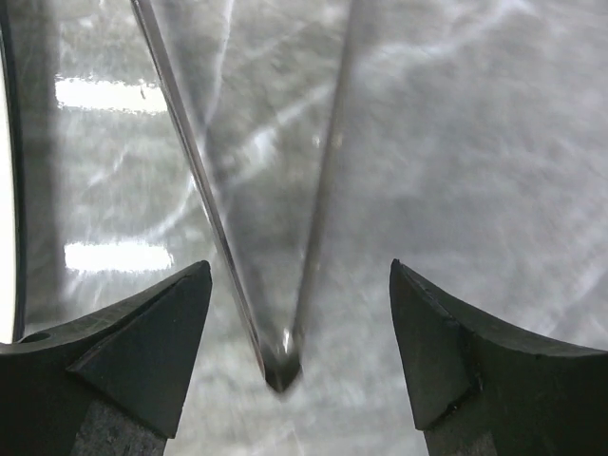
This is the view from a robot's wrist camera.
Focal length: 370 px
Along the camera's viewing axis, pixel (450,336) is 8.2 centimetres out.
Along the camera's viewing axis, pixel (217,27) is 16.0 centimetres out.
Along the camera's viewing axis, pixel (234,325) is 20.2 centimetres out.
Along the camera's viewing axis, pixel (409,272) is 13.0 centimetres out.
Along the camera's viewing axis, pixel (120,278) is 18.4 centimetres out.
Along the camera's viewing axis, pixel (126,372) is 8.4 centimetres out.
